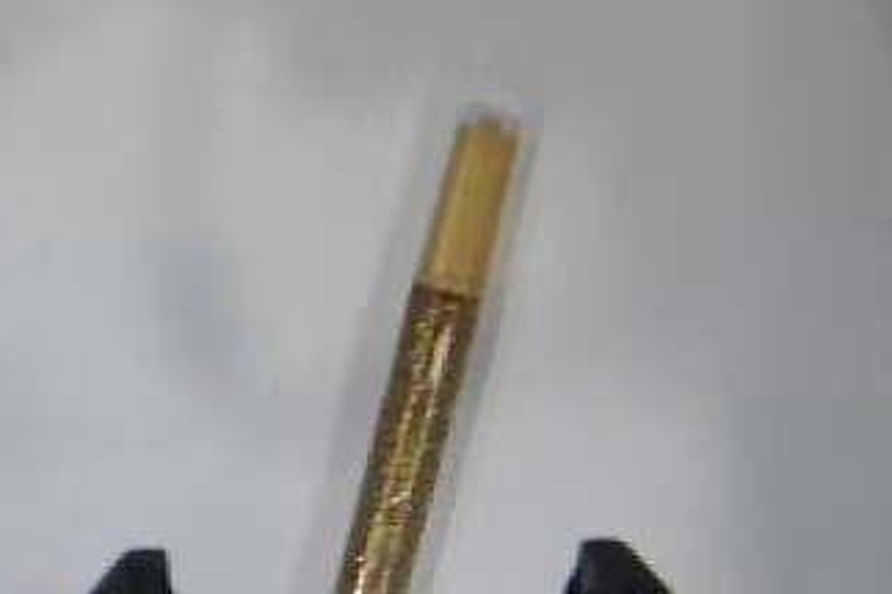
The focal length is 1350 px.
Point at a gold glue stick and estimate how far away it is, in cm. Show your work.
Position in the image: (415, 437)
Opposite edges: (377, 431), (446, 449)
Size in pixels = sqrt((446 - 377)**2 + (449 - 431)**2) = 71 px
Real size ~ 1.4 cm
Depth = focal length * real size / size in pixels = 1350 * 1.4 / 71 = 26.6 cm
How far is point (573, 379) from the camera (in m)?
0.269
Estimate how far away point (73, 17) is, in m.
0.274
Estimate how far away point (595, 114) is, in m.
0.265
